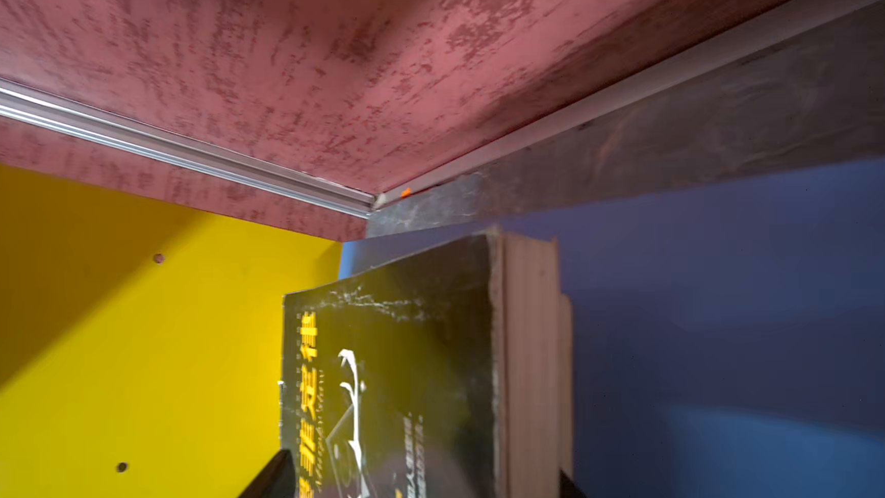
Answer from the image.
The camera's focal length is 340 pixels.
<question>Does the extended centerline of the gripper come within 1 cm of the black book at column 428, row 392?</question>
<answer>No.</answer>
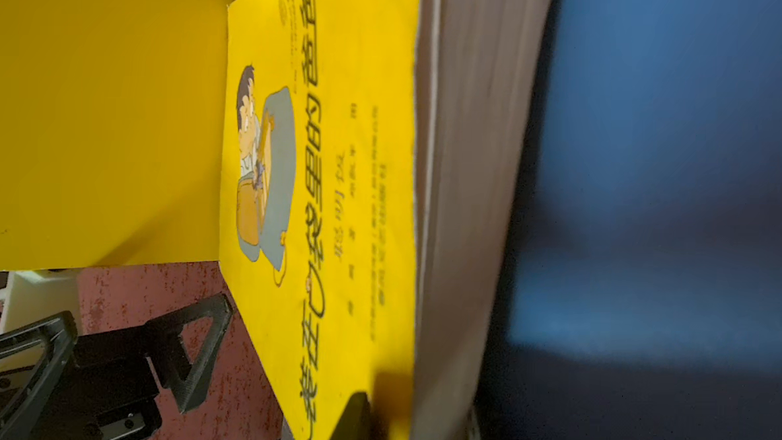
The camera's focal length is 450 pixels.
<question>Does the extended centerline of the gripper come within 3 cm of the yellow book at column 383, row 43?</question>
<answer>No.</answer>
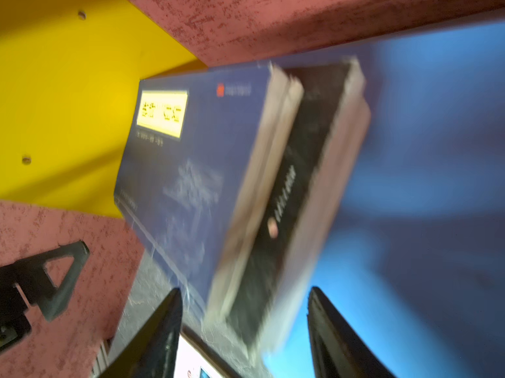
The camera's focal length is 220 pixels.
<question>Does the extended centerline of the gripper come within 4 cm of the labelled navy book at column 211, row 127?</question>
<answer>No.</answer>
